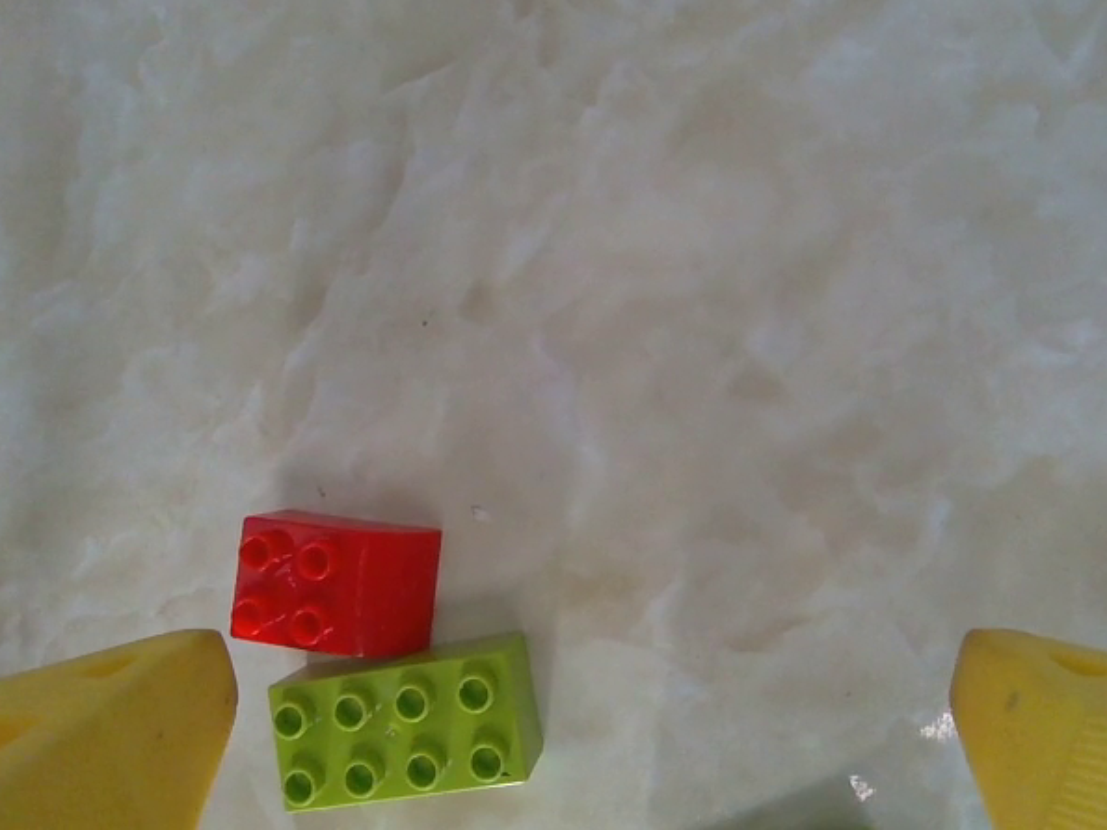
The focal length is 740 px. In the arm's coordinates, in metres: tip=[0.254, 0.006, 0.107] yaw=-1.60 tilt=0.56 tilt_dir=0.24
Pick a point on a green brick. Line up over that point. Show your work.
Green brick: pixel (434, 722)
Going straight down, the gripper lands at: (656, 557)
Offset right in the image: about -0.053 m
Offset up in the image: about -0.038 m
Image right, in the arm's axes = (cos(yaw), sin(yaw)) = (cos(-1.60), sin(-1.60)) = (-0.029, -1.000)
Image up, in the arm's axes = (-sin(yaw), cos(yaw)) = (1.000, -0.029)
Move = offset right * image right + offset up * image up = -0.053 * (-0.029, -1.000) + (-0.038) * (1.000, -0.029) = (-0.036, 0.054) m
Target = tip + move = (0.254, 0.006) + (-0.036, 0.054) = (0.218, 0.060) m
Distance to move = sqrt((-0.036)^2 + 0.054^2) = 0.065 m
Lined up to begin with (within 0.02 m)? 0.065 >= 0.02, so no
